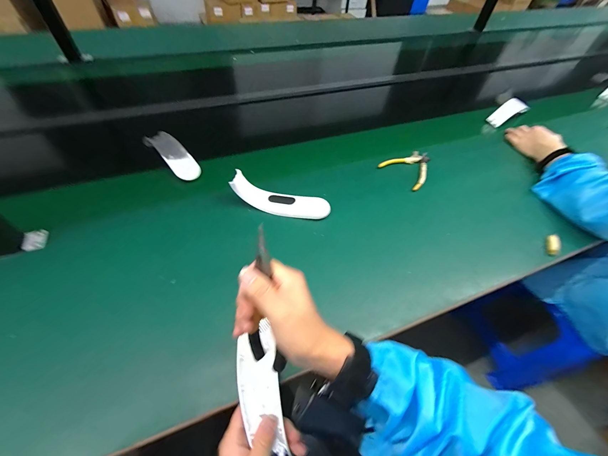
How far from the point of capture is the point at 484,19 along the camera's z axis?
1533 mm

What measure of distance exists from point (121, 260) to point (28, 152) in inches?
22.23

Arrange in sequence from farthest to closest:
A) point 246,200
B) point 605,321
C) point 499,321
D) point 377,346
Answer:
point 499,321
point 605,321
point 246,200
point 377,346

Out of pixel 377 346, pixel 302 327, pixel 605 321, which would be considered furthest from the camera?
pixel 605 321

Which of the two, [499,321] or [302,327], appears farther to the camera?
[499,321]

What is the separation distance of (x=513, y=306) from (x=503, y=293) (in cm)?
5.2

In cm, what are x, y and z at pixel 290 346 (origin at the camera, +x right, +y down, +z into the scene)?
(-1.2, 10.7, 23.3)

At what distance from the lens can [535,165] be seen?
699 mm

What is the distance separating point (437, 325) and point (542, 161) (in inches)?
27.57

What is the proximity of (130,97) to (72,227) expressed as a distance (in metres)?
0.853

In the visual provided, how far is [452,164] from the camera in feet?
2.166

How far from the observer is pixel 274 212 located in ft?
1.729

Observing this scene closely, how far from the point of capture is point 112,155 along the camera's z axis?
0.986m

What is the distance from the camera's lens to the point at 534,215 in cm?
57.3

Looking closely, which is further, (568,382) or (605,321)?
(568,382)

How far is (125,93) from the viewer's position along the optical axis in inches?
42.99

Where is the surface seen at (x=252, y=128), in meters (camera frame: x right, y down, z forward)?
(-0.360, -0.692, 1.796)

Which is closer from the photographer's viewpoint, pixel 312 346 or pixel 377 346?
pixel 312 346

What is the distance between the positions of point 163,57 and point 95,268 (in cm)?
95.8

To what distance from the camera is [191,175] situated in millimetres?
591

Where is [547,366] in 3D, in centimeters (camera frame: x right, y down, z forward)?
(79.0, 45.1, 84.1)

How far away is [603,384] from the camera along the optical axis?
111.0 centimetres

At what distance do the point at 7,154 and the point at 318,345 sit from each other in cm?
107.0
